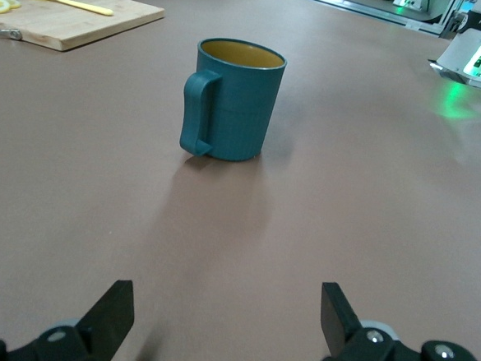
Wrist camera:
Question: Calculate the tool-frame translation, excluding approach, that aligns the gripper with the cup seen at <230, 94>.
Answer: Left by 0.5 cm, then up by 11.5 cm.

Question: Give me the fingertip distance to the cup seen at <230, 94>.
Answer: 16.4 cm.

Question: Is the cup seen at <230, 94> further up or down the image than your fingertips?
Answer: Up.

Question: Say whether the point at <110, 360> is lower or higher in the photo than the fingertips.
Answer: Lower.

